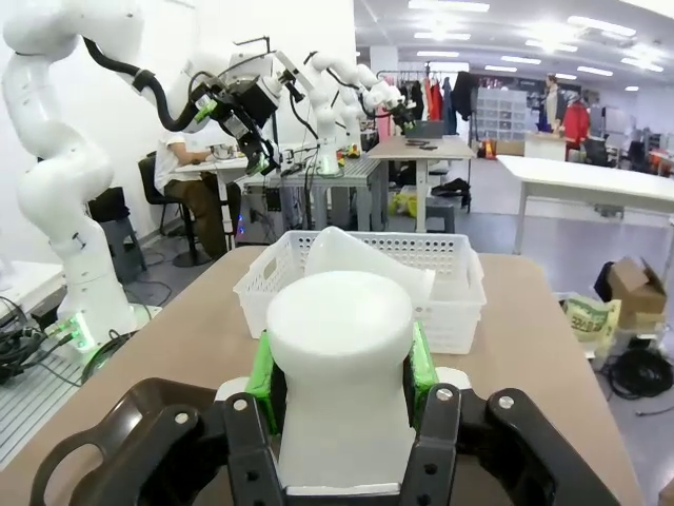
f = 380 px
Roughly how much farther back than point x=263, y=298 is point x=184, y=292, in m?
With point x=263, y=298 set to zero depth, point x=184, y=292 sits at 0.17 m.
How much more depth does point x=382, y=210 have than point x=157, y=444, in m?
Behind point x=157, y=444, at a greater camera distance, sits point x=382, y=210, by 2.81 m.
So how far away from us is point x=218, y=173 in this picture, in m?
From where the picture was taken, point x=218, y=173 is about 2.33 m away.
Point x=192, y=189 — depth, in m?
From where the picture was taken, point x=192, y=189 is about 2.48 m away.
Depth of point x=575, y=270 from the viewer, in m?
In camera coordinates, point x=575, y=270 has a depth of 2.53 m.
